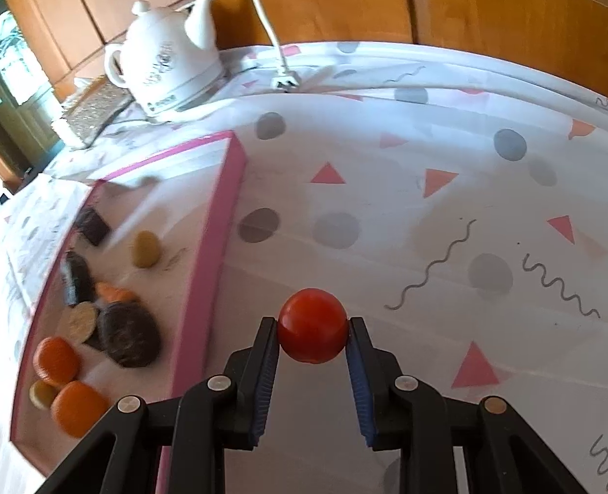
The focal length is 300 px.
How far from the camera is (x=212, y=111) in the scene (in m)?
0.297

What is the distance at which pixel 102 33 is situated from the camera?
502mm

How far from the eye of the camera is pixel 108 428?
0.053 meters

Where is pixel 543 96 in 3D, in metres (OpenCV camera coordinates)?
(0.247, -0.156, 0.209)

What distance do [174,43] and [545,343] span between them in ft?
1.622

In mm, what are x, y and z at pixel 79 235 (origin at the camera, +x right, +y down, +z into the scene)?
(-235, -12, 251)

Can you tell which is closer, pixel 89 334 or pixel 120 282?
pixel 89 334

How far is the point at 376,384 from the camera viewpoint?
0.076 meters

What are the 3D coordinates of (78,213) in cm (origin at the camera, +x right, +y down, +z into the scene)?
(-24.0, -3.5, 25.3)

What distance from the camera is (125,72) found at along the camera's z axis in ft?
1.123

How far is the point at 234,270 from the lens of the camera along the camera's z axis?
0.637 ft

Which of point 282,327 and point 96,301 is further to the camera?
point 96,301

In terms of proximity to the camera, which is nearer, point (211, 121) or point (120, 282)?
point (120, 282)

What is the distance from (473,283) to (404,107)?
163 mm

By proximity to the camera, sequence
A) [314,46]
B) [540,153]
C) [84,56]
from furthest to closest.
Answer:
[84,56] > [314,46] > [540,153]

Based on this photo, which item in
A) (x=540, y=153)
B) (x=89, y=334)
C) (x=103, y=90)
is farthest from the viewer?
(x=103, y=90)

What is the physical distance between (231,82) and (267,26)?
16.1 cm

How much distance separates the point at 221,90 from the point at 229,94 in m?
0.034

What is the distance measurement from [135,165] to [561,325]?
0.386 metres

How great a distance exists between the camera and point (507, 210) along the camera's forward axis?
174 mm

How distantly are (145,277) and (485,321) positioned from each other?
0.233 metres

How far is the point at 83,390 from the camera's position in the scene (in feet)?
0.436

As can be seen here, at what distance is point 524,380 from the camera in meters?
0.115
